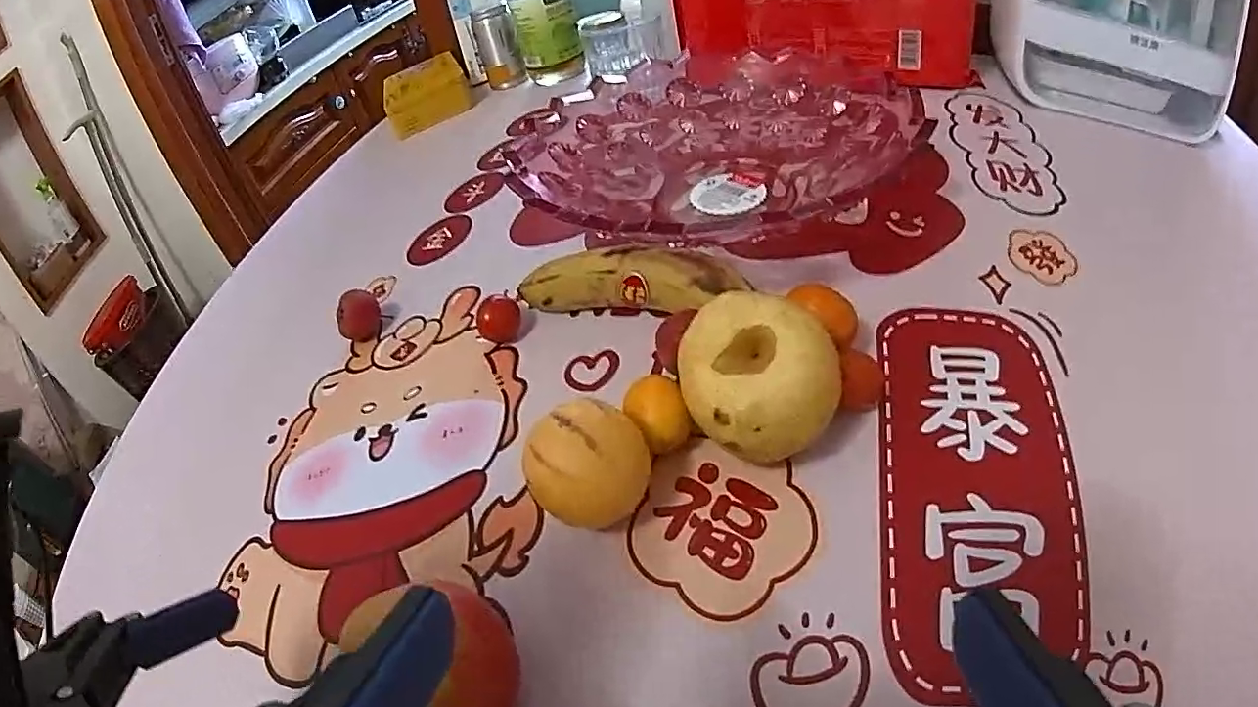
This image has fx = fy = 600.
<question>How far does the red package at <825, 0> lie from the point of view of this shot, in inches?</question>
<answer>approx. 16.9 inches</answer>
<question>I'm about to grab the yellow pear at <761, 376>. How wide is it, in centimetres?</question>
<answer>approx. 7.1 centimetres</answer>
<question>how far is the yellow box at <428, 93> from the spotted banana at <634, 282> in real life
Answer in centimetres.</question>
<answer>approx. 48.9 centimetres</answer>
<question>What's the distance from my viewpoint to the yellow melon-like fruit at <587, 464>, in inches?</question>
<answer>approx. 8.7 inches</answer>
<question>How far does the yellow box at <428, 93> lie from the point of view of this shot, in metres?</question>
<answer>approx. 0.570 metres</answer>
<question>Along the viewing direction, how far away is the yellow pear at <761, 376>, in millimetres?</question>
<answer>approx. 229 millimetres</answer>
